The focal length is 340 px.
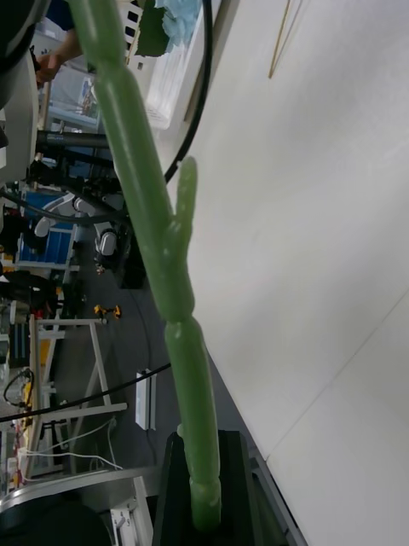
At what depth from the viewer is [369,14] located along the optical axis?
0.956 ft

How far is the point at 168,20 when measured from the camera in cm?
51.2

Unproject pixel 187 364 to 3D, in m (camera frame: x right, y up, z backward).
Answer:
(-0.003, -0.020, -0.072)

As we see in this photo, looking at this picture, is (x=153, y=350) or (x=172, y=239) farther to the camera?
(x=153, y=350)

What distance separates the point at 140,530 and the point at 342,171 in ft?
1.574

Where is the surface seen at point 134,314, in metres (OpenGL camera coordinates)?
(-0.534, -0.326, -2.720)

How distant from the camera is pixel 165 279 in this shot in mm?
68

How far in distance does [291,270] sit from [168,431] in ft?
6.771

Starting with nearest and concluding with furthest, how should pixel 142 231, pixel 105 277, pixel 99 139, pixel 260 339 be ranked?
pixel 142 231 < pixel 260 339 < pixel 99 139 < pixel 105 277

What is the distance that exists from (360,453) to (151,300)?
223.8 centimetres

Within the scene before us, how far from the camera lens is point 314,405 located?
31.5cm

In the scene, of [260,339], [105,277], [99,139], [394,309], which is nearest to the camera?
[394,309]

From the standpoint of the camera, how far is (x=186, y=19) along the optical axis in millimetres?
504

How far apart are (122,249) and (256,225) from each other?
2.291 meters

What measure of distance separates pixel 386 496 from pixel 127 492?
1.084 feet

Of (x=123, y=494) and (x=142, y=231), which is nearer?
(x=142, y=231)

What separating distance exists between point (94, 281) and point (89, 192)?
2755 millimetres

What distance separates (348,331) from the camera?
28.9 centimetres

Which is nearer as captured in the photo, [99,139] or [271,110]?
[271,110]

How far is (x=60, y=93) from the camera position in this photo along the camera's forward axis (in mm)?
3667

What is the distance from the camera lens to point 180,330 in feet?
0.233

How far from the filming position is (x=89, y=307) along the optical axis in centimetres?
403.1

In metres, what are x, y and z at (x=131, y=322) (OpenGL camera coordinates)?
(-0.563, -0.402, -2.763)
